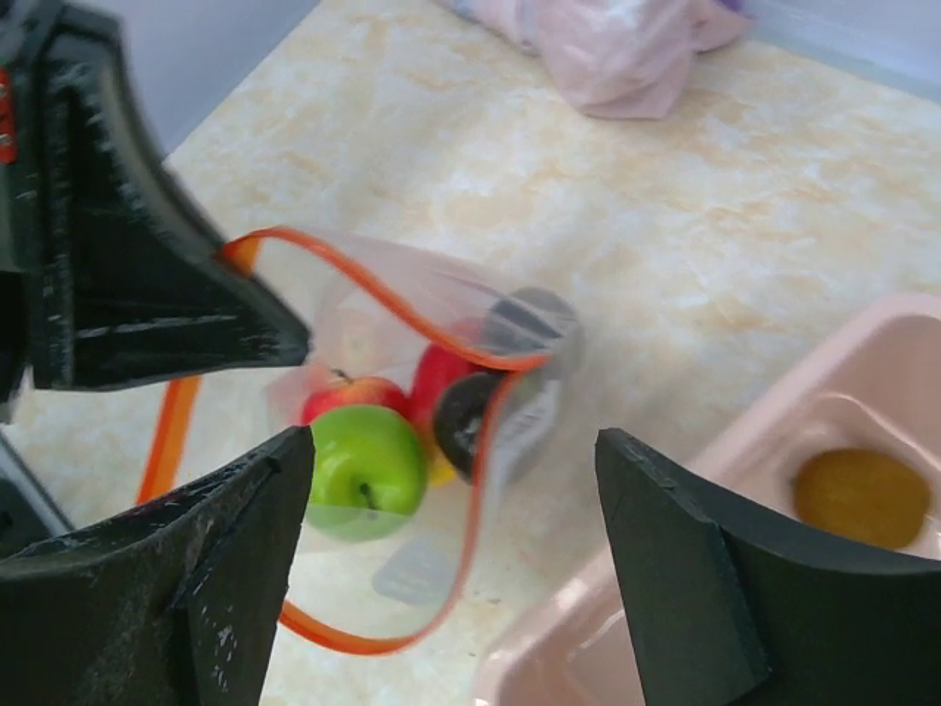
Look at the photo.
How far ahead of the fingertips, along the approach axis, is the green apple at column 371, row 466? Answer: 0.073m
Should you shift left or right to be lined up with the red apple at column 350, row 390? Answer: left
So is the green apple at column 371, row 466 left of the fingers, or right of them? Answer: left
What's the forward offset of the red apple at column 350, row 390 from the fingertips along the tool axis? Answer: 0.148m
